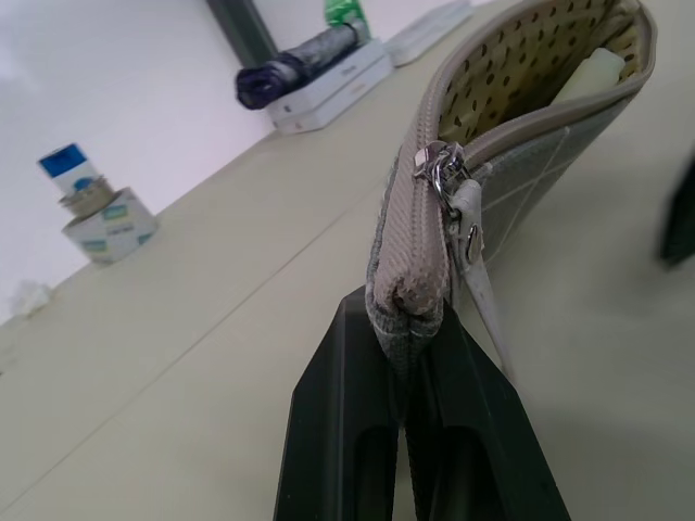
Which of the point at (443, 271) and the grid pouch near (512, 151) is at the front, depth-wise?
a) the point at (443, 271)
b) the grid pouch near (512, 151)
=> a)
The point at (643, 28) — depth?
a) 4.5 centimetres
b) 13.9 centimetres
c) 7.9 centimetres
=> b)
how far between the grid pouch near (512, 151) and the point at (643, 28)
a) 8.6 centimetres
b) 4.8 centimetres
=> a)
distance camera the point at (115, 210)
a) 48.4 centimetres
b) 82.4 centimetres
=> a)
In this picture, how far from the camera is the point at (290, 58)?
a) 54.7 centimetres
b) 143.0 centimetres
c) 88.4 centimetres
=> a)
